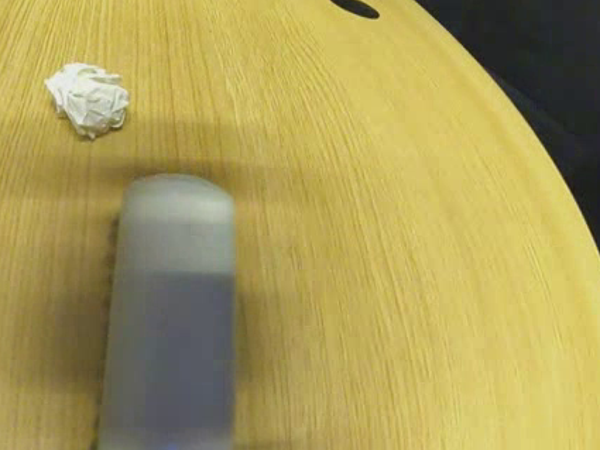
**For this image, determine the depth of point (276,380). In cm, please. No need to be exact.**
It's roughly 16 cm from the lens.

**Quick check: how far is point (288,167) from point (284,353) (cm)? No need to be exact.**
I get 10 cm.

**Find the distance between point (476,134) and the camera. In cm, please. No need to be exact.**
Around 31 cm.

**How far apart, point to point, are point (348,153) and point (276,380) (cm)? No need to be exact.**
Looks like 14 cm.

